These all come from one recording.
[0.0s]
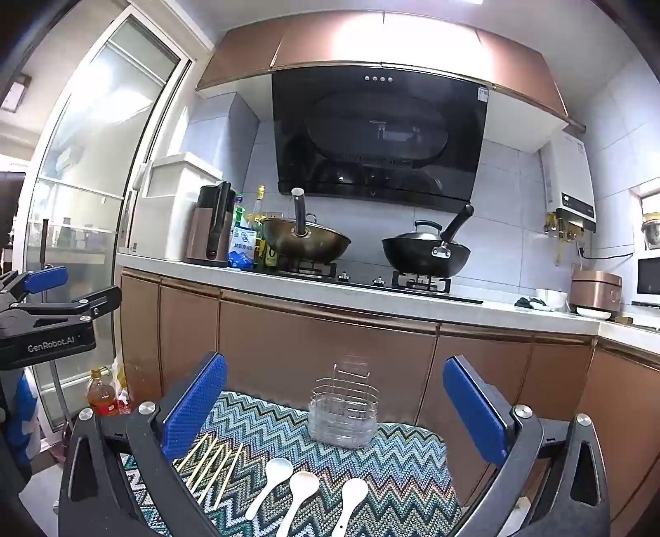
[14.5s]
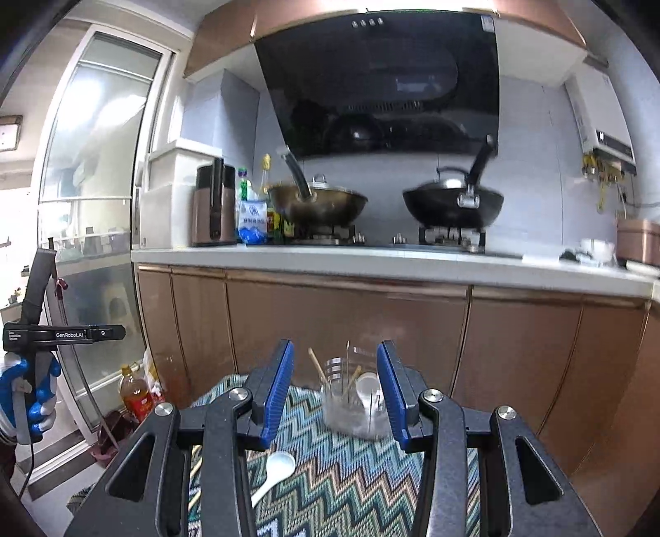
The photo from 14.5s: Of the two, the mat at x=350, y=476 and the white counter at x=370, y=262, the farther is the white counter.
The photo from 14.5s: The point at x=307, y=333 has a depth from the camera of 56.7 centimeters.
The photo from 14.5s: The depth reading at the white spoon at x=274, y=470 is 32.6 centimeters.
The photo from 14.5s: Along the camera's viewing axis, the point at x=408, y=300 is 48.1 centimeters out.
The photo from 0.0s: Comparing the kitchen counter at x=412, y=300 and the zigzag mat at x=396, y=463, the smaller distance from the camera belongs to the zigzag mat.
